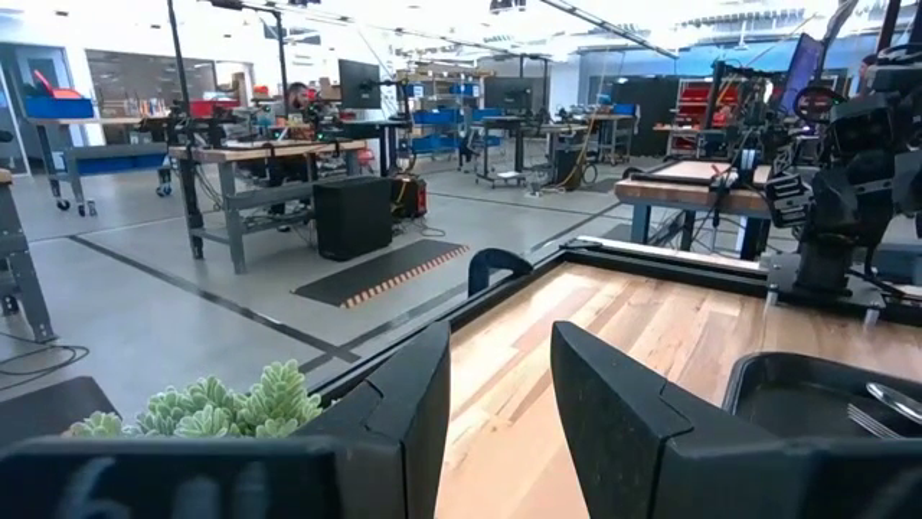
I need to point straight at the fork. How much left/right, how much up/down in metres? 0.319 m right, then 0.196 m down
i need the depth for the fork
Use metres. 0.382 m
